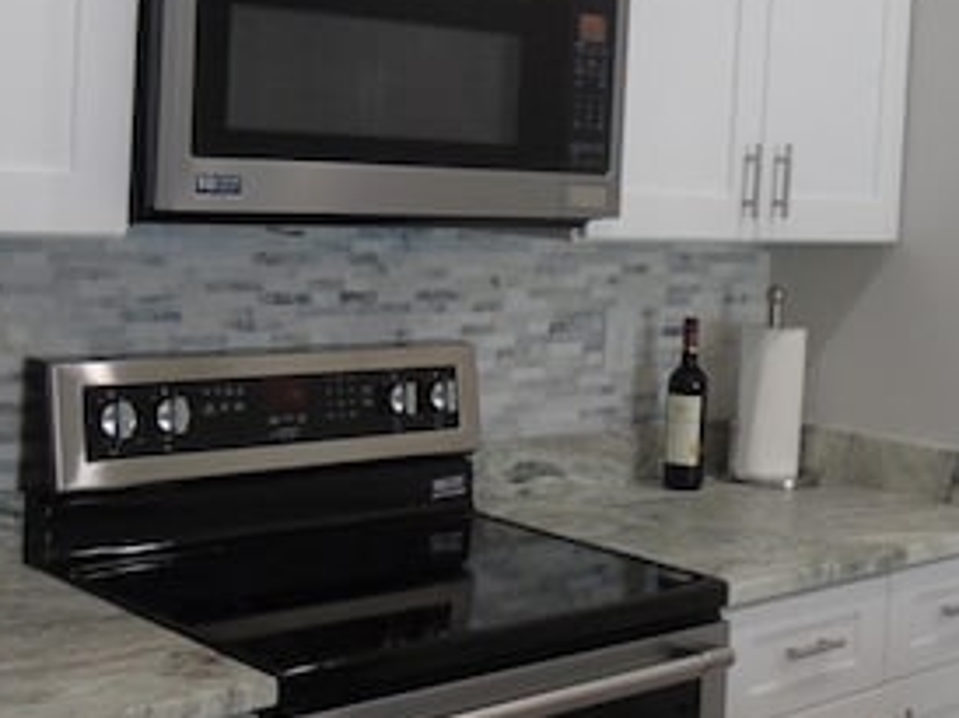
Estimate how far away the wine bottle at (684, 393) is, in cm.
276.8
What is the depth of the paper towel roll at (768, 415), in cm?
286.9
